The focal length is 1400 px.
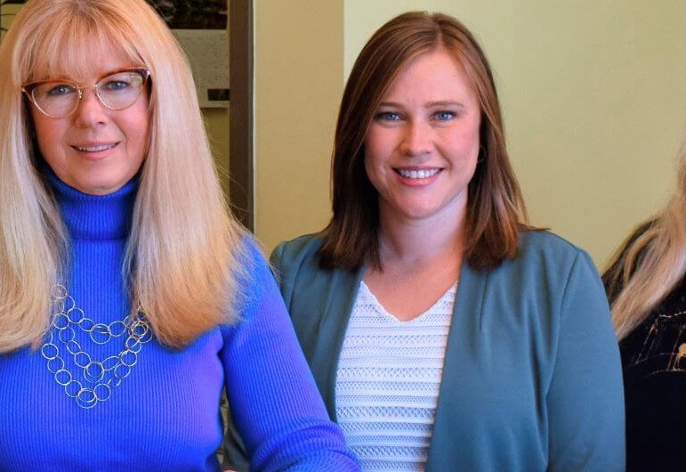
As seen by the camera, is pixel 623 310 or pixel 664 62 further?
pixel 664 62

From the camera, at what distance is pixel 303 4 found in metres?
4.03

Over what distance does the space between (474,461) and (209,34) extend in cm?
409

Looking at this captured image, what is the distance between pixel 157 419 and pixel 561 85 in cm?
292

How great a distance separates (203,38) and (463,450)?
407 cm

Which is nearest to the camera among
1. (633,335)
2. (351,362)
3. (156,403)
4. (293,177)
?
(156,403)

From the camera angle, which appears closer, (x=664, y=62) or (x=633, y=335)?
(x=633, y=335)

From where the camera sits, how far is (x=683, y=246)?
2875mm

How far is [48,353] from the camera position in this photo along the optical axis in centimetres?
203

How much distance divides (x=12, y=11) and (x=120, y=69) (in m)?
4.13

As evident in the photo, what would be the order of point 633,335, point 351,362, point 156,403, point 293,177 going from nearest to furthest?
point 156,403 < point 351,362 < point 633,335 < point 293,177

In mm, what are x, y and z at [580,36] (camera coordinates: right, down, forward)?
(773, -650, 4646)

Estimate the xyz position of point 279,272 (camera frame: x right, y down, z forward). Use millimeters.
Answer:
(-117, 67, 2590)

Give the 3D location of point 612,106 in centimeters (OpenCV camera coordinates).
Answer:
(88, -42, 466)

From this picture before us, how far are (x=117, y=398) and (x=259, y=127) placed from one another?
2.17 m

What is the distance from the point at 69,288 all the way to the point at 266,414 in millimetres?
353

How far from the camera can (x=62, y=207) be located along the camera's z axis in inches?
84.7

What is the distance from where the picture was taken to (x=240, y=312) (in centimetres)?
210

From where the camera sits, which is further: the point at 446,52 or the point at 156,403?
the point at 446,52

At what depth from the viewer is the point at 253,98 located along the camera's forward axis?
411 cm

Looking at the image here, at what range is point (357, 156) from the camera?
2.51 meters

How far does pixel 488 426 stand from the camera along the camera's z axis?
229 centimetres

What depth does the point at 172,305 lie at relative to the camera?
6.68ft
